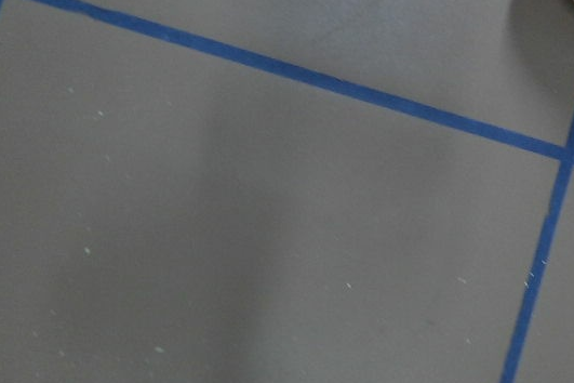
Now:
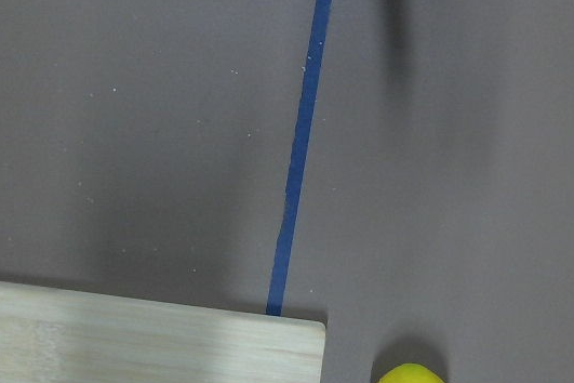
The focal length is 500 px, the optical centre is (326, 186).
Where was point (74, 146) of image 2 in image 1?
[298, 337]
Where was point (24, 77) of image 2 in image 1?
[260, 263]
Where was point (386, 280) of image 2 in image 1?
out of view
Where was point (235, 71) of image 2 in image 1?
[460, 282]
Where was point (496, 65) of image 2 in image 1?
out of view
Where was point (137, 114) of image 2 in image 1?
[363, 312]
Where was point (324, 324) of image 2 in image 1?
out of view
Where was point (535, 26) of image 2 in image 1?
out of view
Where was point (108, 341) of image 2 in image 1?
out of view
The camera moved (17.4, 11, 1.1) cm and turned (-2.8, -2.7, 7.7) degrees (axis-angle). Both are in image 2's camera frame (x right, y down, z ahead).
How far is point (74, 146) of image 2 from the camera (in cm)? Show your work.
Match in image 1: (298, 337)
Lens distortion: small
Without the rotation = (298, 337) rotated by (2.8, 2.7, -7.7) degrees = (340, 311)
Parallax in x = 340 - 74 = 266 px
Pixels from centre = 340 - 326 = 14 px
Depth = (focal length × move right - pixels from centre × move ahead) / parallax = (500 × 17.4 - 14 × 1.1) / 266 = (8700 - 15.4) / 266 = 8684.6 / 266 = 32.6 cm
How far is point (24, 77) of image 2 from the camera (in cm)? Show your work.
Match in image 1: (260, 263)
Lens distortion: small
Without the rotation = (260, 263) rotated by (2.8, 2.7, -7.7) degrees = (293, 244)
Parallax in x = 293 - 24 = 269 px
Pixels from centre = 293 - 326 = -33 px
Depth = (focal length × move right - pixels from centre × move ahead) / parallax = (500 × 17.4 - (-33) × 1.1) / 269 = (8700 - (-36.3)) / 269 = 8736.3 / 269 = 32.5 cm
